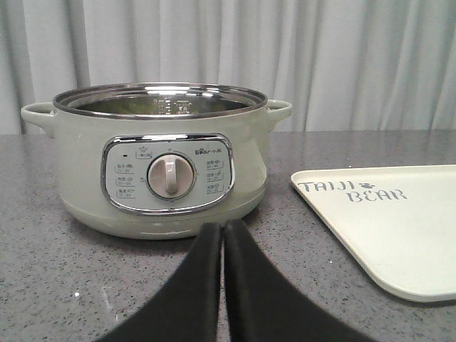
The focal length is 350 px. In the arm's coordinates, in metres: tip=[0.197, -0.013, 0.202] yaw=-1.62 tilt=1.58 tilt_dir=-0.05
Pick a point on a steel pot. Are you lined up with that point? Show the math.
Steel pot: at (160, 159)
Spot straight below the gripper: below the image
Offset right in the image ≈ -0.047 m
Offset up in the image ≈ 0.179 m
Image right, in the arm's axes = (cos(yaw), sin(yaw)) = (cos(-1.62), sin(-1.62)) = (-0.049, -0.999)
Image up, in the arm's axes = (-sin(yaw), cos(yaw)) = (0.999, -0.049)
Move = offset right · image right + offset up · image up = -0.047 · (-0.049, -0.999) + 0.179 · (0.999, -0.049) = (0.181, 0.038) m
Goal = tip + move = (0.197, -0.013) + (0.181, 0.038) = (0.378, 0.025) m
Distance to move = √(0.181² + 0.038²) = 0.185 m
Lined up (within 0.02 m)? 0.185 ≥ 0.02, so no
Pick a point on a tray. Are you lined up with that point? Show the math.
Tray: at (392, 215)
Spot straight below the gripper: below the image
Offset right in the image ≈ 0.210 m
Offset up in the image ≈ 0.259 m
Image right, in the arm's axes = (cos(yaw), sin(yaw)) = (cos(-1.62), sin(-1.62)) = (-0.049, -0.999)
Image up, in the arm's axes = (-sin(yaw), cos(yaw)) = (0.999, -0.049)
Move = offset right · image right + offset up · image up = 0.210 · (-0.049, -0.999) + 0.259 · (0.999, -0.049) = (0.248, -0.222) m
Goal = tip + move = (0.197, -0.013) + (0.248, -0.222) = (0.445, -0.235) m
Distance to move = √(0.248² + (-0.222)²) = 0.333 m
Lined up (within 0.02 m)? 0.333 ≥ 0.02, so no
